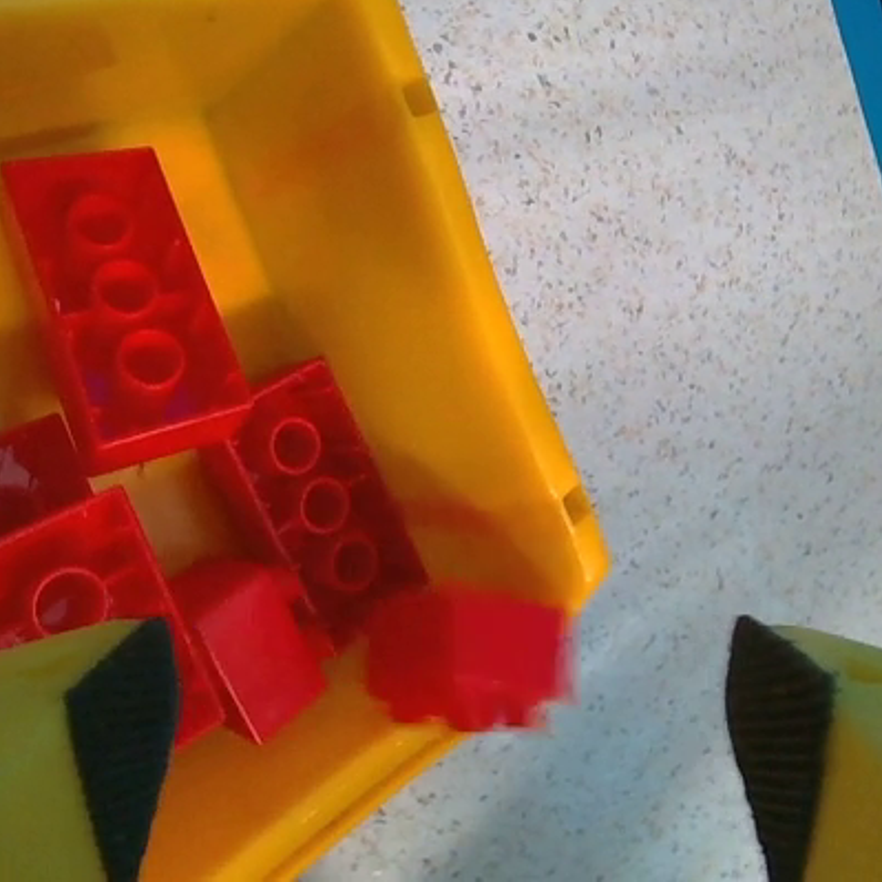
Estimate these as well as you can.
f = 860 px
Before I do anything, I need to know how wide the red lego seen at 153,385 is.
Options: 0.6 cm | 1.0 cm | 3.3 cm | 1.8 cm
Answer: 3.3 cm
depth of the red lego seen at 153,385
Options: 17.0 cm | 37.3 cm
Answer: 17.0 cm
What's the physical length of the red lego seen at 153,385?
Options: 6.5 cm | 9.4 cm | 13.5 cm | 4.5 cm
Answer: 6.5 cm
